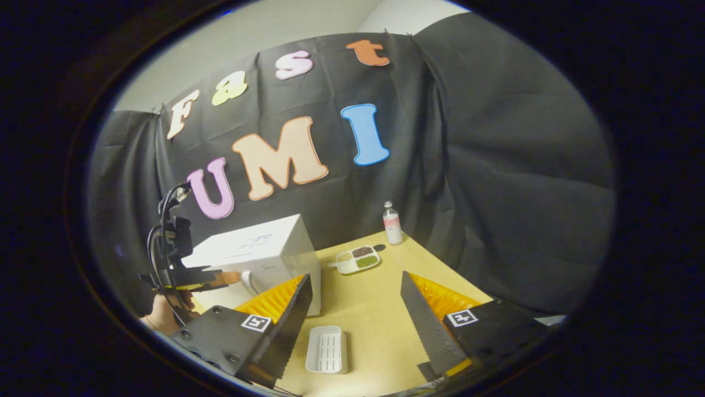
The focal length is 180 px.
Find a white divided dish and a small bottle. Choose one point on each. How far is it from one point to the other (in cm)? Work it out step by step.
White divided dish: pixel (358, 259), depth ≈ 62.6 cm
Small bottle: pixel (392, 223), depth ≈ 64.8 cm
Gap across the image ≈ 19.7 cm
Depth gap = 64.8 - 62.6 = 2.2 cm
Total distance = sqrt(gap across the image^2 + depth gap^2) = sqrt(19.7^2 + 2.2^2) = 19.8 cm
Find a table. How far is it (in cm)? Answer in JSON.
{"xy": [374, 325], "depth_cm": 31.7}
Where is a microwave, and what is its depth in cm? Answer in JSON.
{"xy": [259, 251], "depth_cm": 33.7}
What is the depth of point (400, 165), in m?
0.759
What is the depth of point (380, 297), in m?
0.414
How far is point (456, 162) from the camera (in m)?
0.733
